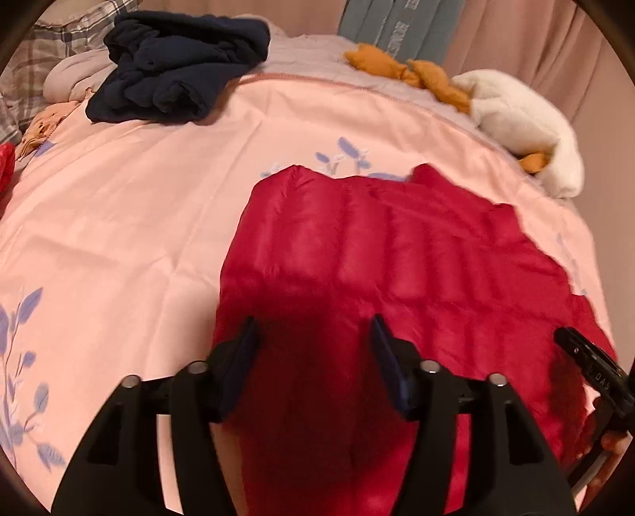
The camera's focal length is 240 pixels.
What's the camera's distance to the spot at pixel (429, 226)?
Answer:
Around 17.8 cm.
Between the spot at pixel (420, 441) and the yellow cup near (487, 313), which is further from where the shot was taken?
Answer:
I don't see a yellow cup.
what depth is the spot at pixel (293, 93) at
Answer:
Around 29.4 cm.
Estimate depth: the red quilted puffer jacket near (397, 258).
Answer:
Around 14.7 cm.
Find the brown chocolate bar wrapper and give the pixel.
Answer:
I'd need a view that shows the brown chocolate bar wrapper, and this one doesn't.
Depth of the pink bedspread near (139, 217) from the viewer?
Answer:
Around 17.3 cm.
